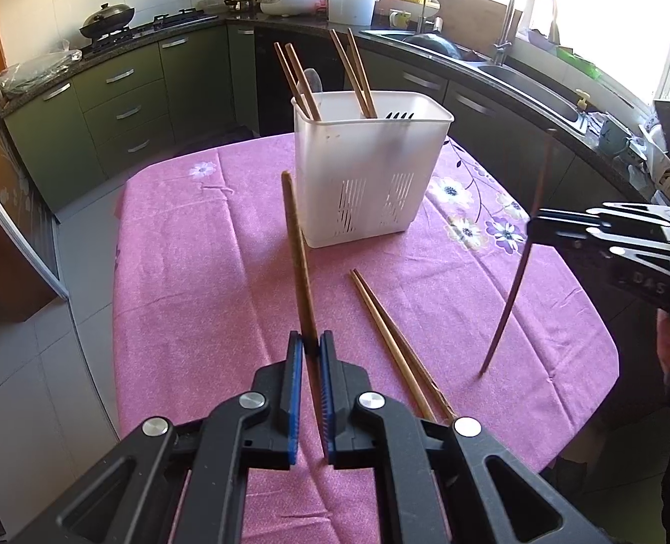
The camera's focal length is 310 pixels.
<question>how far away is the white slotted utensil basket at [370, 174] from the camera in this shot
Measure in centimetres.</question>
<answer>27.3 centimetres</answer>
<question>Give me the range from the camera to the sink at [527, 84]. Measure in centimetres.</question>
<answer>81.7 centimetres</answer>
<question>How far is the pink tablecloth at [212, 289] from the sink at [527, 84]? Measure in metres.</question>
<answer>1.224 metres</answer>
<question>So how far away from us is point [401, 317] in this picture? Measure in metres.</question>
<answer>0.304 metres</answer>
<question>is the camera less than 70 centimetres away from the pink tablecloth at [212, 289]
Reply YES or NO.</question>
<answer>YES</answer>
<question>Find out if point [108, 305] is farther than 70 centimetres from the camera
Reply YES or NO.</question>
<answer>YES</answer>
